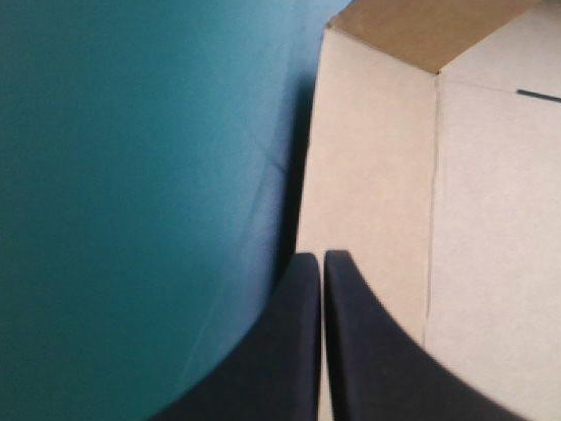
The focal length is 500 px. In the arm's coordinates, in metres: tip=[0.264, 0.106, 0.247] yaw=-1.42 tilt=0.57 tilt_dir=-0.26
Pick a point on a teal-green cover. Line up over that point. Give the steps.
Teal-green cover: at (157, 59)
Going straight down, the gripper lands at: (245, 259)
Gap right in the picture ≈ -0.051 m
Gap up in the picture ≈ 0.117 m
Picture right, in the arm's axes = (cos(yaw), sin(yaw)) = (cos(-1.42), sin(-1.42)) = (0.150, -0.989)
Picture up, in the arm's axes = (-sin(yaw), cos(yaw)) = (0.989, 0.150)
Move = gap right × picture right + gap up × picture up = -0.051 × (0.150, -0.989) + 0.117 × (0.989, 0.150) = (0.108, 0.068) m
New position = tip + move = (0.264, 0.106) + (0.108, 0.068) = (0.372, 0.174) m
Distance to move = √(0.108² + 0.068²) = 0.128 m
Lined up to begin with (within 0.02 m)? 0.128 ≥ 0.02, so no
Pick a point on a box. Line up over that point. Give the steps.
Box: at (476, 169)
Going straight down, the gripper lands at: (245, 259)
Gap right in the picture ≈ 0.150 m
Gap up in the picture ≈ 0.054 m
Picture right, in the arm's axes = (cos(yaw), sin(yaw)) = (cos(-1.42), sin(-1.42)) = (0.150, -0.989)
Picture up, in the arm's axes = (-sin(yaw), cos(yaw)) = (0.989, 0.150)
Move = gap right × picture right + gap up × picture up = 0.150 × (0.150, -0.989) + 0.054 × (0.989, 0.150) = (0.076, -0.140) m
New position = tip + move = (0.264, 0.106) + (0.076, -0.140) = (0.340, -0.034) m
Distance to move = √(0.076² + (-0.140)²) = 0.159 m
Lined up to begin with (within 0.02 m)? 0.159 ≥ 0.02, so no
